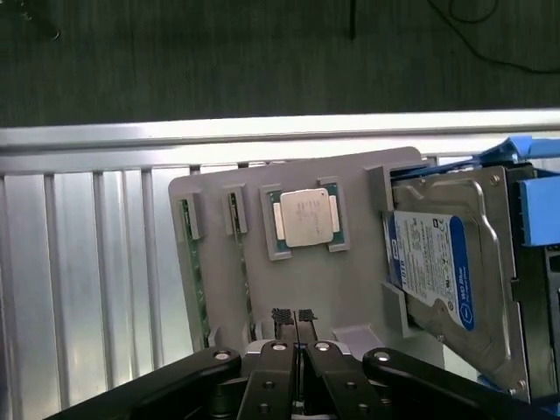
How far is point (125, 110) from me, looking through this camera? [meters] 1.100 meters
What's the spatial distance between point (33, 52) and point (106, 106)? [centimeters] 28.6 centimeters
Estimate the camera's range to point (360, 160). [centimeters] 28.2 centimeters
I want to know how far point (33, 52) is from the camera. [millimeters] 1091 millimeters
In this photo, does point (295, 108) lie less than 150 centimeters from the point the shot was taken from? yes
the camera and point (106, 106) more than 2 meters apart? no
